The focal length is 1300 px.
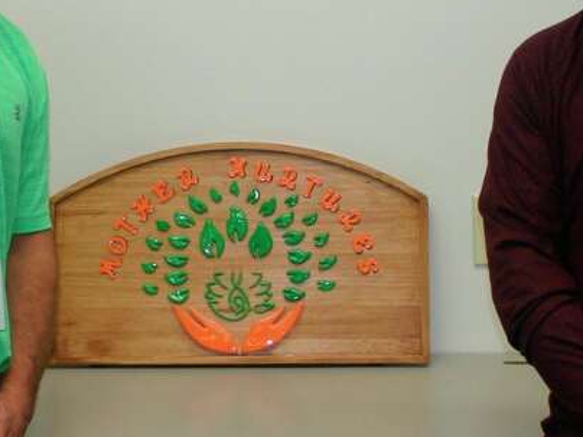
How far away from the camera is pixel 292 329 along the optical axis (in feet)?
7.42

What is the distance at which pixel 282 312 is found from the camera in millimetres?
2265

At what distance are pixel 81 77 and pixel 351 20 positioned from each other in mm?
499

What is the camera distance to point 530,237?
1629 mm

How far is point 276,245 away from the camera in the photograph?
227 cm

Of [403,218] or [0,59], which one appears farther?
[403,218]

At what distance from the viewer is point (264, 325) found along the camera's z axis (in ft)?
7.41

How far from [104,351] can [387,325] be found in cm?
49

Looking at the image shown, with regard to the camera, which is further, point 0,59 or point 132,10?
point 132,10

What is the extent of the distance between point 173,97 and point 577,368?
1.03 metres

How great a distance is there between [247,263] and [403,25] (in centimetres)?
50

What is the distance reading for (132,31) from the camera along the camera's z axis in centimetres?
232

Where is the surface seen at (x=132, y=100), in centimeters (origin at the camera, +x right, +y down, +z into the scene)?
(-29, -21, 234)

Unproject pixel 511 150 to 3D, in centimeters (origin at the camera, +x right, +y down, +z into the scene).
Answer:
(28, -9, 165)

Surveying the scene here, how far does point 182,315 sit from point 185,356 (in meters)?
0.07

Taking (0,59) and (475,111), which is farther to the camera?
(475,111)

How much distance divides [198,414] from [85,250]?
43 cm

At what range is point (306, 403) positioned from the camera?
205 centimetres

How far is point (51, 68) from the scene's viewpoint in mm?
2334

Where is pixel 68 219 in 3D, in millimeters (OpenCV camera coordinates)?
(-393, 2, 2287)

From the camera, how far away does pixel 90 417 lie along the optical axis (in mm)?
1991
